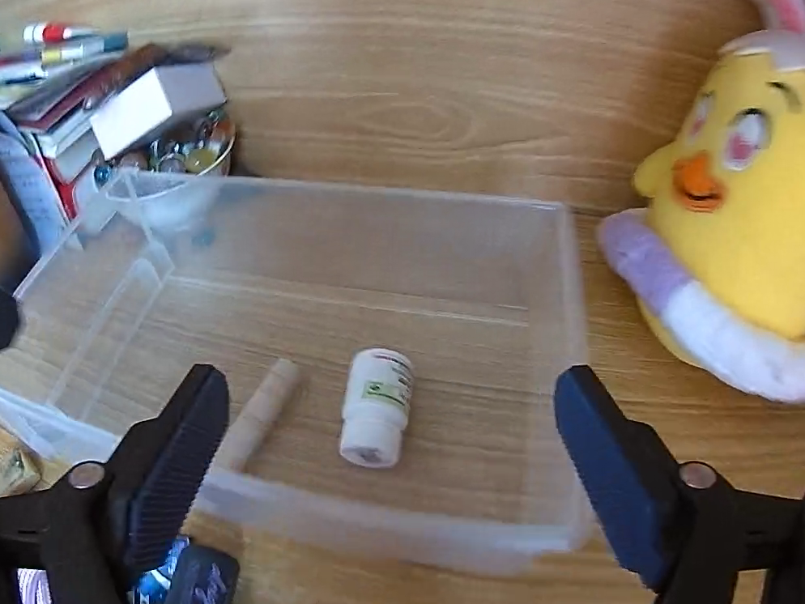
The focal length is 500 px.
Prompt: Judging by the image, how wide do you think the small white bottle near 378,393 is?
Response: roughly 28 mm

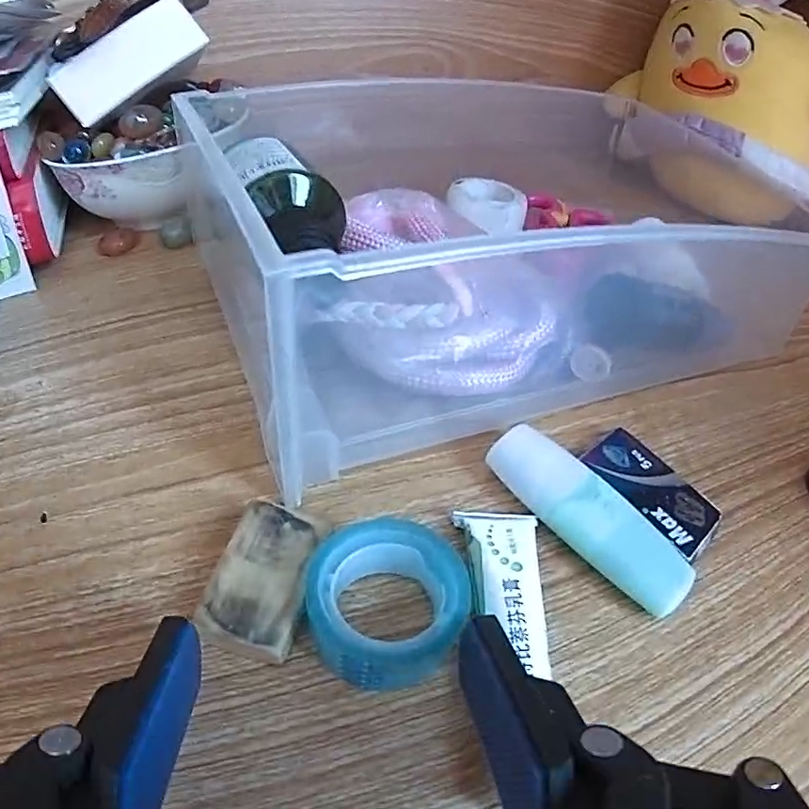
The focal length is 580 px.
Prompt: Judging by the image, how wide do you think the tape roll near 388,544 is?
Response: roughly 38 mm

